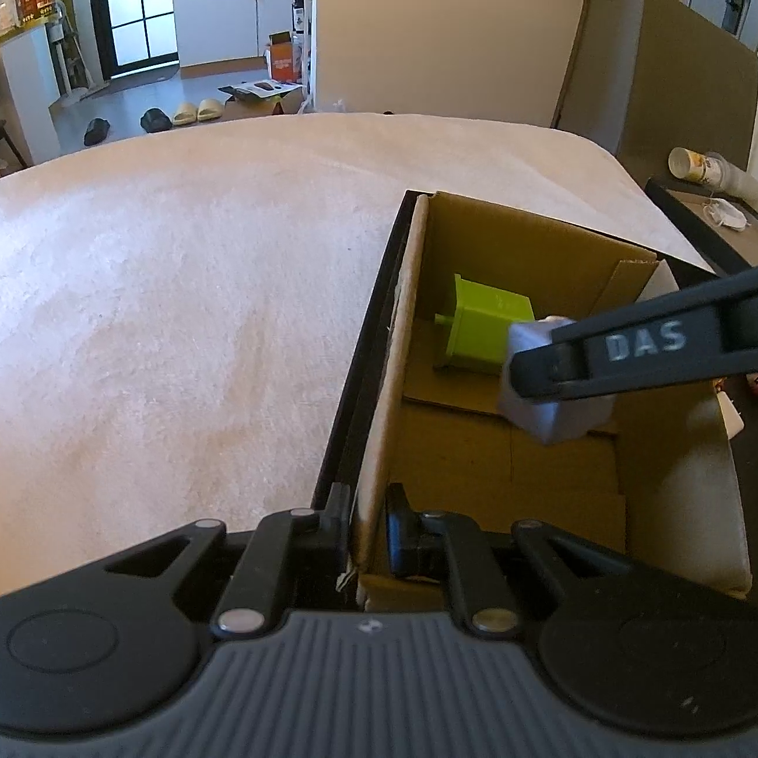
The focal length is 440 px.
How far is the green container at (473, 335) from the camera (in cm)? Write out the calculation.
Real span ≈ 4.9 cm
Opposite edges: (467, 368), (494, 287)
Apparent span = √((494 − 467)² + (368 − 287)²) = 85 px
Depth = focal length × real span / apparent span = 440 × 4.9 / 85 = 25.4 cm
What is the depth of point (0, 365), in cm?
25.8
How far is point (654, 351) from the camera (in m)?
0.10
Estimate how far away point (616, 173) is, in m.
0.47
